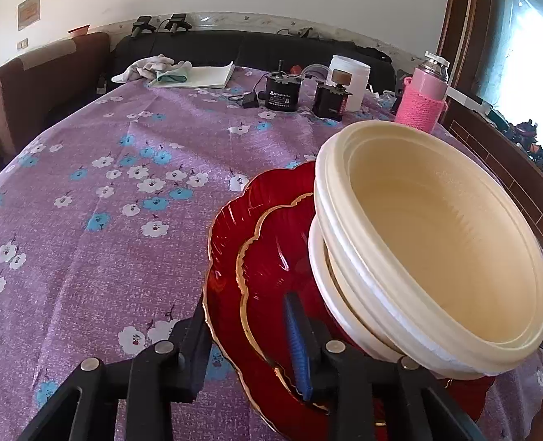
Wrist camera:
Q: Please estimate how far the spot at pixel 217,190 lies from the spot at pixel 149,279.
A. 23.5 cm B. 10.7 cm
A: B.
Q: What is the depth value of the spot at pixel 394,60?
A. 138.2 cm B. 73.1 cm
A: A.
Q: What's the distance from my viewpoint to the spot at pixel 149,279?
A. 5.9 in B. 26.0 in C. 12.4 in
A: A.
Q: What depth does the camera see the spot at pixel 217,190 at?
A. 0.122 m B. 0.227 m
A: B.
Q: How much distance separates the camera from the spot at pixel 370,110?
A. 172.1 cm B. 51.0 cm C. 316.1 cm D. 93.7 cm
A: B.
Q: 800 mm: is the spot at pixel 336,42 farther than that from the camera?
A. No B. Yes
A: B.
